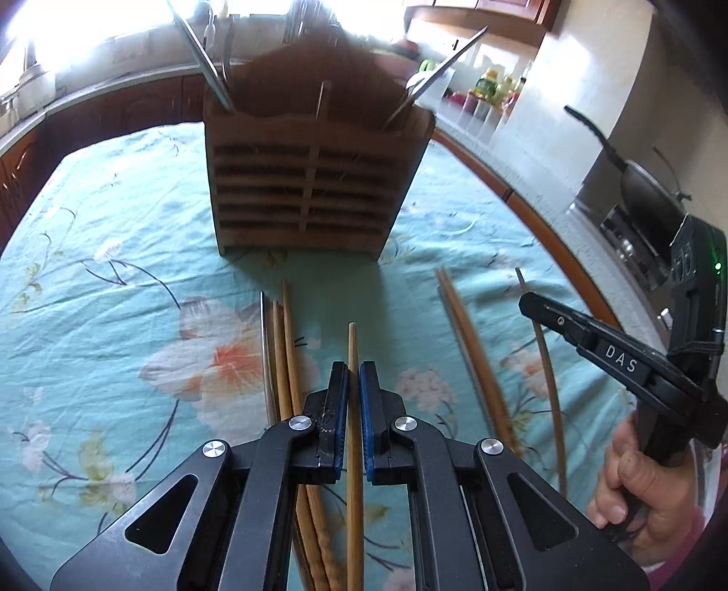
**How far does the slatted wooden utensil holder at (309,182) lie from the point of view of this shot?
a. 1268 millimetres
b. 178 millimetres
c. 342 millimetres
d. 659 millimetres**
b

**Determine whether the dark curved stick at (550,377) is positioned at a distance of less than 100 millimetres from the camera.
a. Yes
b. No**
b

**camera to the teal flowered tablecloth at (113,272) distance pls
a. 171 millimetres
b. 457 millimetres
c. 280 millimetres
d. 105 millimetres**
a

**Which is the more distant of the point at (375,180) and the point at (323,91)?
a. the point at (323,91)
b. the point at (375,180)**
b

**Find the depth of the point at (437,507).
a. 45 millimetres
b. 71 millimetres**
a

**The point at (377,411) is it farther from camera than the point at (196,370)?
a. Yes
b. No**
b

**Give me the direct distance from the slatted wooden utensil holder at (309,182) to the point at (377,411).
a. 88 millimetres
b. 153 millimetres**
b

**I want to know how far the point at (227,291) is from the camera.
a. 273 millimetres
b. 387 millimetres
c. 551 millimetres
d. 192 millimetres**
d

